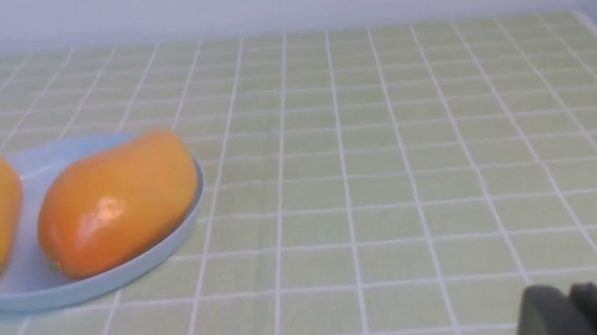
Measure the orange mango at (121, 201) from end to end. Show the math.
True size: about 12.1 cm
Edges: (39, 243), (194, 165)
Size in the image = sqrt((194 - 39)^2 + (243 - 165)^2) = 174 px
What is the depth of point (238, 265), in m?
0.399
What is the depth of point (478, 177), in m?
0.467
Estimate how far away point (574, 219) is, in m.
0.418
